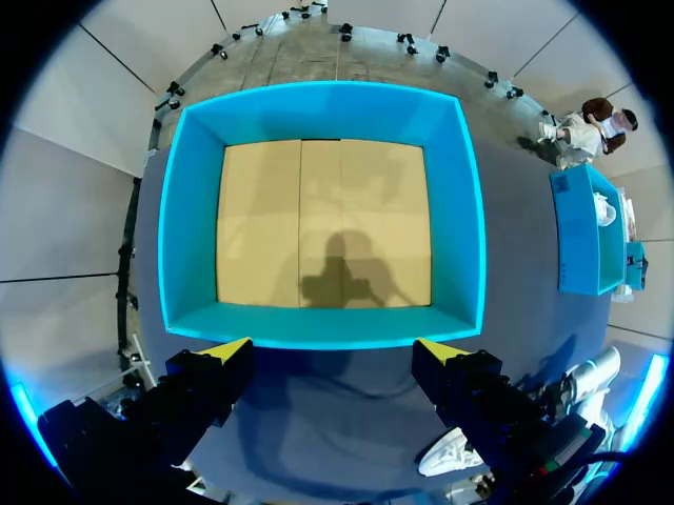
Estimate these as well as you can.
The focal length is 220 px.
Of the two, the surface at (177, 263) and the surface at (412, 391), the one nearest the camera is the surface at (177, 263).
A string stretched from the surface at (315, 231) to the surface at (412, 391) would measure thirty-four centimetres.
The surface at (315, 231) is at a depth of thirty-four centimetres.
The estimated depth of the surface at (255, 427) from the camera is thirty-four centimetres.
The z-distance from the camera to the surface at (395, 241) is thirty-four centimetres.
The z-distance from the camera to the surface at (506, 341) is thirty-five centimetres.
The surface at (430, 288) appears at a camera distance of thirty-four centimetres.
